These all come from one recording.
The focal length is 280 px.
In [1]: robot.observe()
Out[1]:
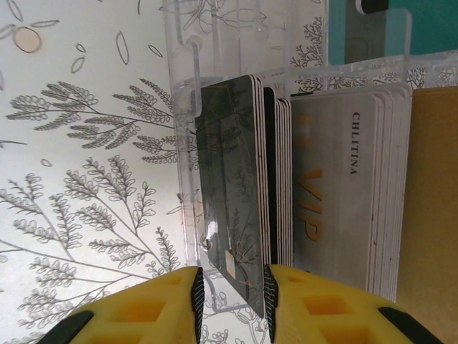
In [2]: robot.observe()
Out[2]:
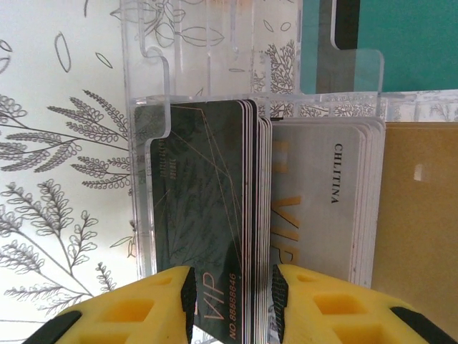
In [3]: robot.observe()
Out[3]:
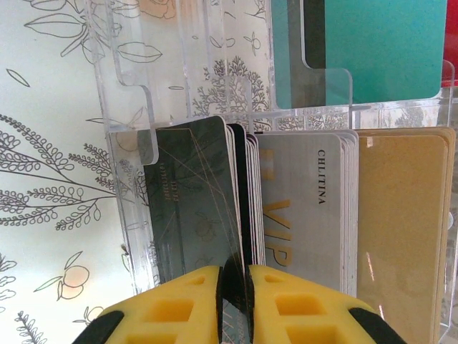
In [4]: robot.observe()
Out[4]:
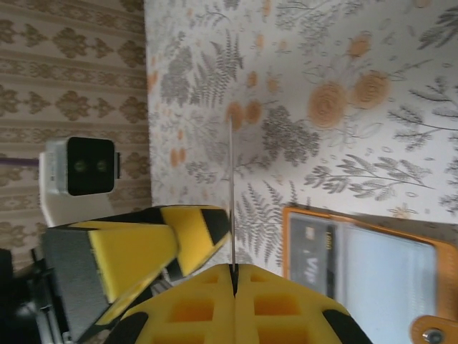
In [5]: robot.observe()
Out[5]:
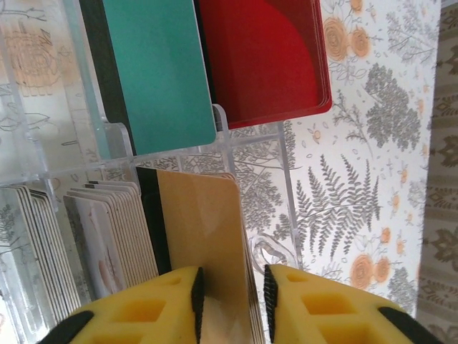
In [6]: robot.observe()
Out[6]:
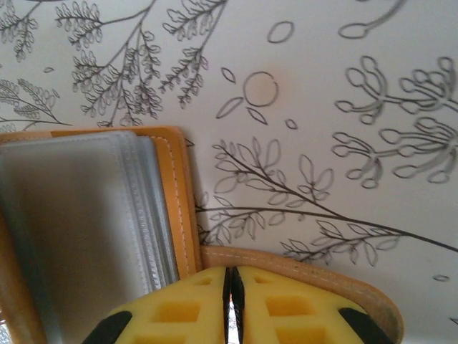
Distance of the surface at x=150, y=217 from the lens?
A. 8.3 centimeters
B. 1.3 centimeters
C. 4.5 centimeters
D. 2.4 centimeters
A.

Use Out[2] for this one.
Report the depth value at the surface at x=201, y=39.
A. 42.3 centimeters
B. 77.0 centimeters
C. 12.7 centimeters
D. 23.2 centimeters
C.

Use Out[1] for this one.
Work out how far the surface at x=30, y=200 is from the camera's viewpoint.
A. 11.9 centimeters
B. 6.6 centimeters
A.

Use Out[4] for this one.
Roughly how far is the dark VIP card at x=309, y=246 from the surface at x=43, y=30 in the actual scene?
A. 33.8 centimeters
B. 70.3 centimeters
B.

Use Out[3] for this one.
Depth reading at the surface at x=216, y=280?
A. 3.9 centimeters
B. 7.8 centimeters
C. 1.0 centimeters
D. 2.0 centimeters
B.

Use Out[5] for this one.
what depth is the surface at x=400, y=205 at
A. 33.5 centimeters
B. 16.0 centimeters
A.

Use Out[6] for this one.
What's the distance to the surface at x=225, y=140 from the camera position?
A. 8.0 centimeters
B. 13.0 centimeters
A.

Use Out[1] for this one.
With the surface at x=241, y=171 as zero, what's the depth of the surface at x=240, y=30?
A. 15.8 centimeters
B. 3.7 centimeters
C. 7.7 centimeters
B.

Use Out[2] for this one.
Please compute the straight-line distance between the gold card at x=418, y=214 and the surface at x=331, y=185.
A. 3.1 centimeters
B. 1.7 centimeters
A.

